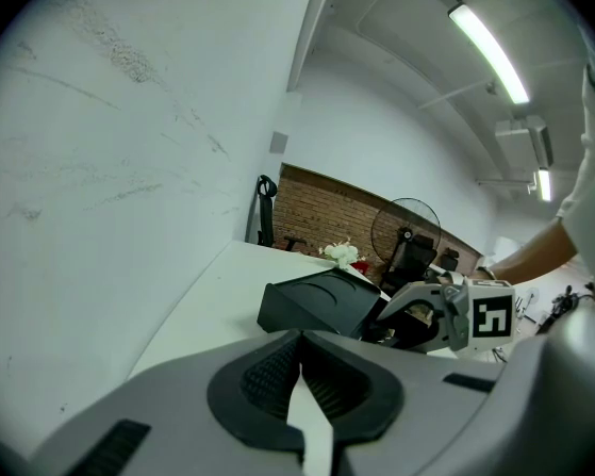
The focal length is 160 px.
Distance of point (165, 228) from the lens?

approximately 18.9 centimeters

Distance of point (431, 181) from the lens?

approximately 212.0 centimeters

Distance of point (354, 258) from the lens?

approximately 69.9 centimeters

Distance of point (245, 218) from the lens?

approximately 106.5 centimeters

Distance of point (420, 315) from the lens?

approximately 200.2 centimeters

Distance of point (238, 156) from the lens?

approximately 50.4 centimeters

